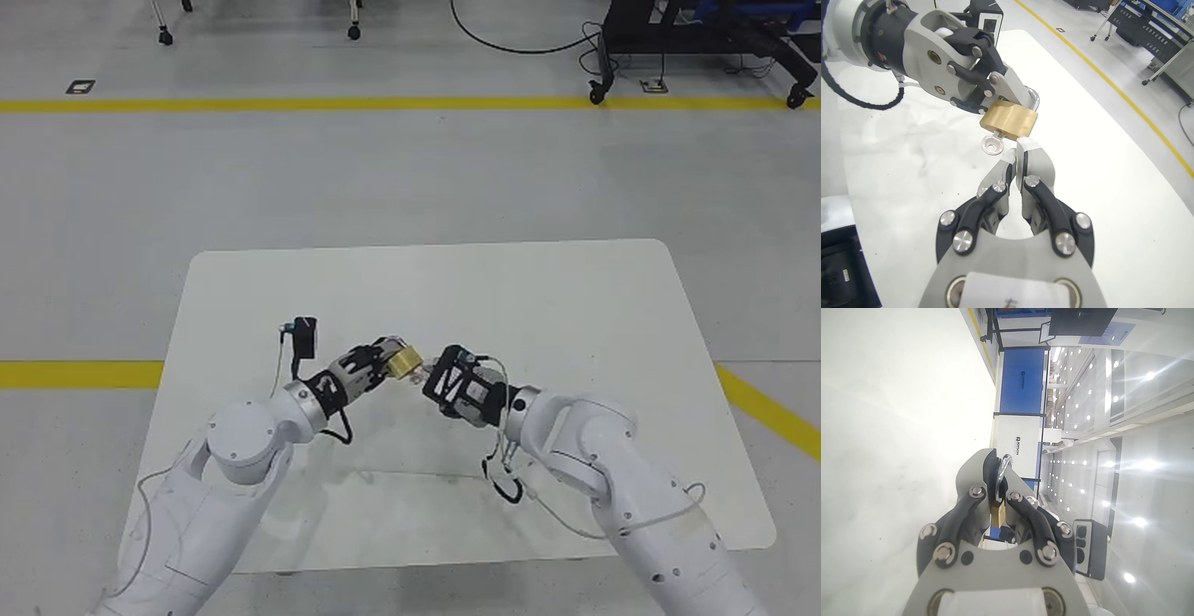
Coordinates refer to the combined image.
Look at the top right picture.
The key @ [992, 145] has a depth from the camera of 131 mm.
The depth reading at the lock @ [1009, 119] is 130 mm.
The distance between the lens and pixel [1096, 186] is 282 mm.
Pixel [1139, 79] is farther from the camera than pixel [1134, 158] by 1588 mm.
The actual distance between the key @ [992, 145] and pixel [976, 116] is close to 205 mm.
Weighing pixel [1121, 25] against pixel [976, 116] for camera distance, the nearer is pixel [976, 116].
